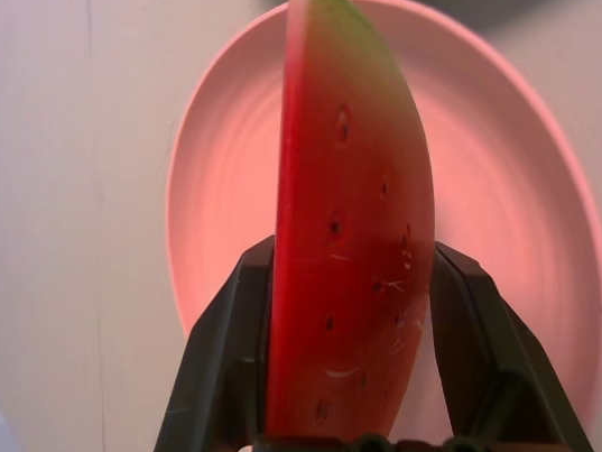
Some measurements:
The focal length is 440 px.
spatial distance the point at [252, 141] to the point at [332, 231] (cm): 13
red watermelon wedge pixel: [344, 219]
